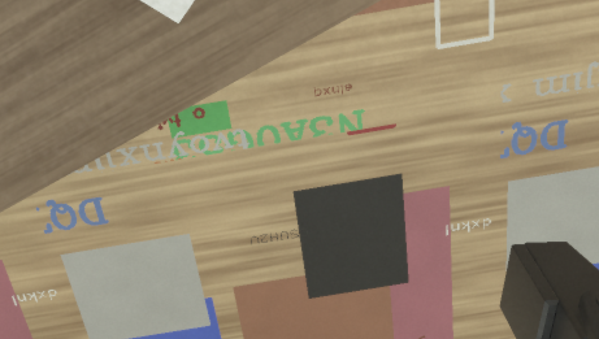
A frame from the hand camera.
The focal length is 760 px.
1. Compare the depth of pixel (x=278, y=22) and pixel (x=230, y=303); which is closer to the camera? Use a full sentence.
For pixel (x=278, y=22) versus pixel (x=230, y=303), closer to the camera is pixel (x=278, y=22).
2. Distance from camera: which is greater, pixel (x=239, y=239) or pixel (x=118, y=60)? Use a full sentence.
Of pixel (x=239, y=239) and pixel (x=118, y=60), the one with the larger depth is pixel (x=239, y=239).
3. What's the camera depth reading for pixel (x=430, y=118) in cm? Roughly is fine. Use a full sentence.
In camera coordinates, pixel (x=430, y=118) has a depth of 29 cm.
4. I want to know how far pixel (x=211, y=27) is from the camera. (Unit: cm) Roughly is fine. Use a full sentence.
The photo places pixel (x=211, y=27) at a depth of 26 cm.
